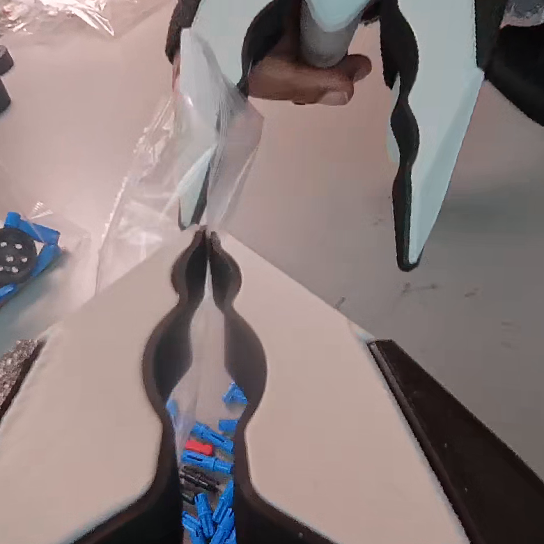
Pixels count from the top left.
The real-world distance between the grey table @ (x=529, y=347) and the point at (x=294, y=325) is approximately 18 cm.
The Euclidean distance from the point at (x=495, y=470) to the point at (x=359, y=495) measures 2 cm.
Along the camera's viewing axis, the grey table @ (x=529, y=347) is 24 cm out.
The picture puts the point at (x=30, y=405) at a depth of 8 cm.
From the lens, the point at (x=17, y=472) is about 7 cm away.
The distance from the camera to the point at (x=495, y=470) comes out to 8 cm.
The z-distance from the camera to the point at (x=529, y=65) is 35 cm.
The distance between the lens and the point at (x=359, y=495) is 7 cm.
